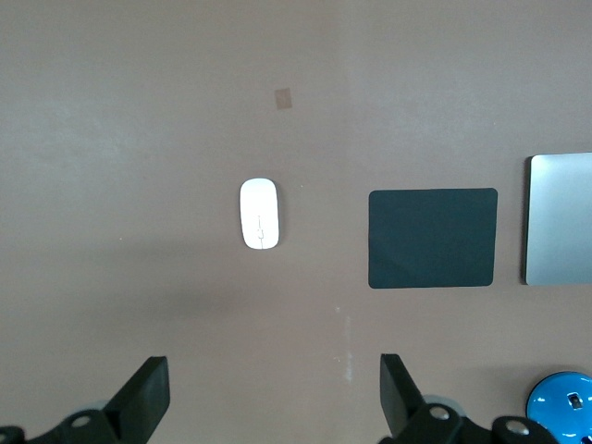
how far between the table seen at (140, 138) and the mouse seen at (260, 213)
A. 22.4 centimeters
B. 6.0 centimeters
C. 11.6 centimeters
A
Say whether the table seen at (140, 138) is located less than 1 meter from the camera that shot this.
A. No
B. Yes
B
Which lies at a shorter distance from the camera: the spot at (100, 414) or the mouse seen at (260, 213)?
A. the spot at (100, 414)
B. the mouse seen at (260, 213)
A
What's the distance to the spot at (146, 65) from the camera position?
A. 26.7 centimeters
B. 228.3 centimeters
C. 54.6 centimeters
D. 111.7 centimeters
C
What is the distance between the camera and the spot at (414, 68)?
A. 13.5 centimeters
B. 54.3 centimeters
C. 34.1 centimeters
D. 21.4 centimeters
B
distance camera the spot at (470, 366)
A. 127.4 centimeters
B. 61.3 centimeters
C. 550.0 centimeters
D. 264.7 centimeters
B
